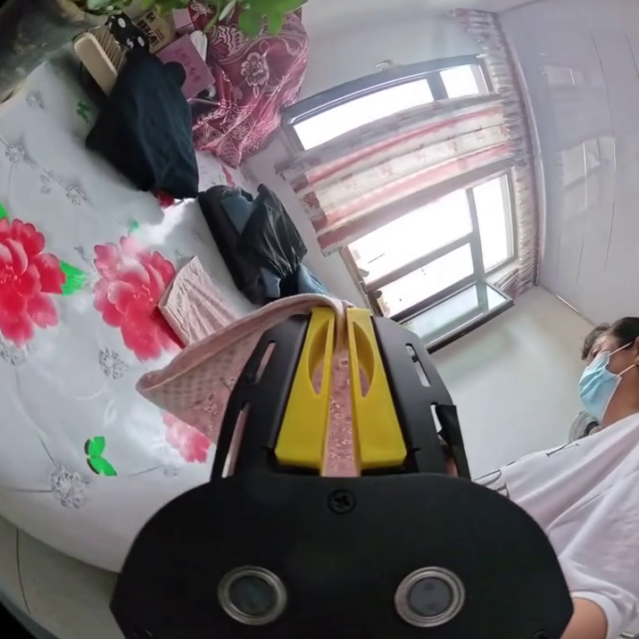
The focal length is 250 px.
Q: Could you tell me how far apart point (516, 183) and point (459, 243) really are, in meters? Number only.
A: 0.80
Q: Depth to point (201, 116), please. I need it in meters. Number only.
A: 0.53
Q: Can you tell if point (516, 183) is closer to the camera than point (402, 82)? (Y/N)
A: N
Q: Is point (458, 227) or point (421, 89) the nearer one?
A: point (421, 89)
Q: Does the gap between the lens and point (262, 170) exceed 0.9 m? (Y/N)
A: Y
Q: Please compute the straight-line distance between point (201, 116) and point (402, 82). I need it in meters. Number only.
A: 1.61
